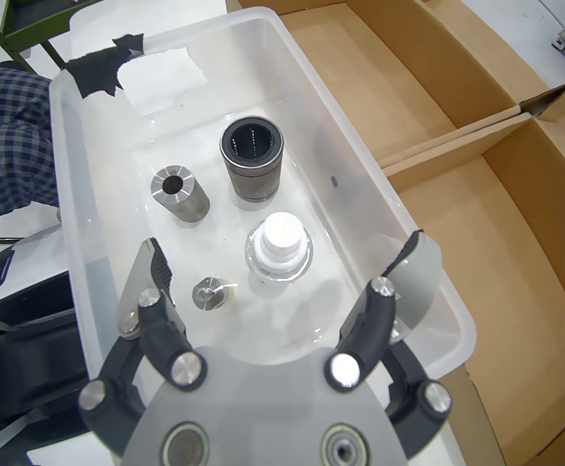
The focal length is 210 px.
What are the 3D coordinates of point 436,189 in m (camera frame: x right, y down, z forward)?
(0.189, -0.040, 0.232)

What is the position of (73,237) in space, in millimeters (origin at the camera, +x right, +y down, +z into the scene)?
(-119, 8, 121)

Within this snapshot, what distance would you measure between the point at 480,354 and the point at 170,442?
0.279m

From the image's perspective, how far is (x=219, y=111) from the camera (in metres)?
0.252

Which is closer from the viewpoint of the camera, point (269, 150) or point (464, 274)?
point (269, 150)

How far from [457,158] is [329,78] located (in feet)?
0.615

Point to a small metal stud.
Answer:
[211, 294]

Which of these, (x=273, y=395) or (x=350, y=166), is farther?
(x=350, y=166)

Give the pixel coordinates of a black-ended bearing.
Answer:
(250,157)

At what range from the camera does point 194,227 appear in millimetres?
224

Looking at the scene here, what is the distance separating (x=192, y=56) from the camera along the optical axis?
185 millimetres

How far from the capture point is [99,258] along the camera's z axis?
139mm

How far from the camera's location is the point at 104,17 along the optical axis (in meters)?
0.325

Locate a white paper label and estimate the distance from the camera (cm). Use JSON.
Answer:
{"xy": [162, 87], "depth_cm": 19.9}

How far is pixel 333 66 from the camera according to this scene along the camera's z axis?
0.926 feet

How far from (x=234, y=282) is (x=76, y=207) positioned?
137 millimetres

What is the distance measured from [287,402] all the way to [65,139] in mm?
205

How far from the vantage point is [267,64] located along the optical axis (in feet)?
0.683

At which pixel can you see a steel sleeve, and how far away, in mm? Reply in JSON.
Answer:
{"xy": [178, 192], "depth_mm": 179}

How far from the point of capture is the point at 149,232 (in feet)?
0.725

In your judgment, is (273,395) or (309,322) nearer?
(273,395)
